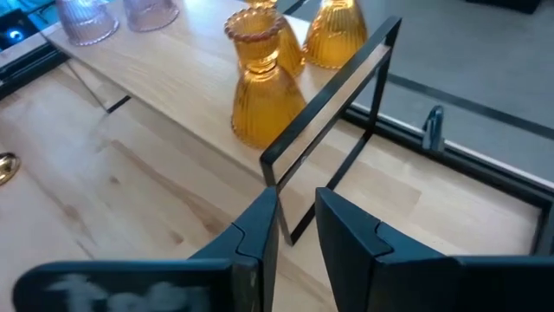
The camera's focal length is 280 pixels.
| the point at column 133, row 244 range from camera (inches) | 13.8 |
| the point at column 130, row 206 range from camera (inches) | 15.1 |
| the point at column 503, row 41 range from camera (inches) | 69.7 |
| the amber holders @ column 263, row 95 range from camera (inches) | 8.3 |
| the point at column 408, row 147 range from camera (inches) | 15.2 |
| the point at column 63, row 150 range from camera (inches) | 18.0 |
